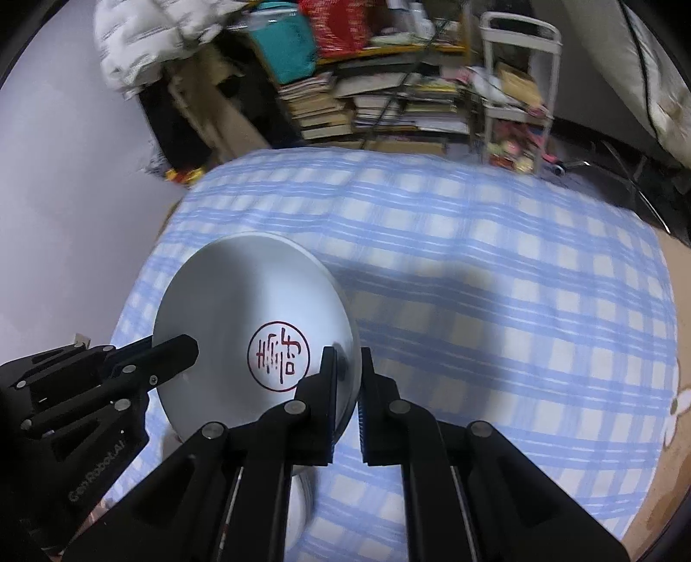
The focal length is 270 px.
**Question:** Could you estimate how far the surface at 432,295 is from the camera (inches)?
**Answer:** 9.4

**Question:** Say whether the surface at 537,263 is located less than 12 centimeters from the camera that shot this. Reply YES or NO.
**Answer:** NO.

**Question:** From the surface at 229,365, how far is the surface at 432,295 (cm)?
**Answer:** 18.2

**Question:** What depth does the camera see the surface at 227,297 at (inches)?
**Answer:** 5.9

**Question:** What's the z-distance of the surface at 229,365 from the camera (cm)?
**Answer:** 15.1

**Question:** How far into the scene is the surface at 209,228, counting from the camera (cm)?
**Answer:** 38.7

